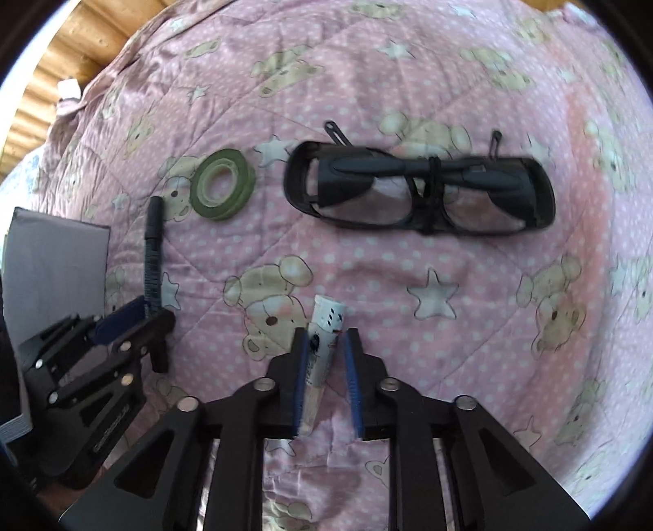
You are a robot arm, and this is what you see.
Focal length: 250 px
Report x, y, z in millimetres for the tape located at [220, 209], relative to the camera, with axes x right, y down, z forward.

(-65, -39, 147)

